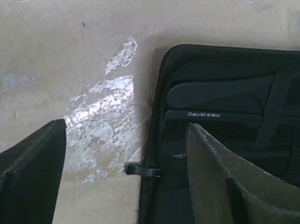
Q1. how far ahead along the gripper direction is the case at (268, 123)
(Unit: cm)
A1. I'd say 8 cm.

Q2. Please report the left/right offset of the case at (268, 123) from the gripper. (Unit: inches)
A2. 5 in right, approximately.

